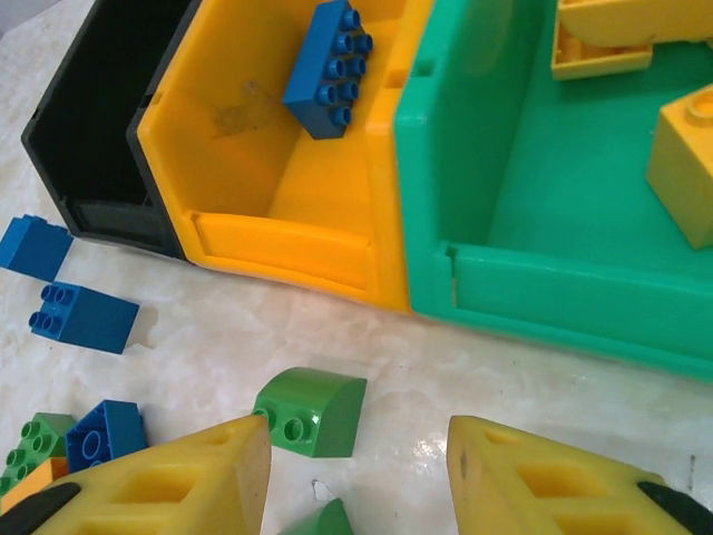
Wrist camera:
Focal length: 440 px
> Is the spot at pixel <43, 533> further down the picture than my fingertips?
Yes.
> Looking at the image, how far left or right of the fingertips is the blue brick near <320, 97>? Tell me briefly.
1.7 centimeters to the left.
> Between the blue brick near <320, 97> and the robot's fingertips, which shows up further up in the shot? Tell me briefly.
The blue brick near <320, 97> is further up in the shot.
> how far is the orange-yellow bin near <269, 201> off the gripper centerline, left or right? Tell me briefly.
Roughly 4.7 centimeters to the left for the orange-yellow bin.
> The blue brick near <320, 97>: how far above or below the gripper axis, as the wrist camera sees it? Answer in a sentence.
The blue brick near <320, 97> is 5.7 centimeters up.
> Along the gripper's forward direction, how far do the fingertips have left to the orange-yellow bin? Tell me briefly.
16.3 centimeters in the pointing direction.
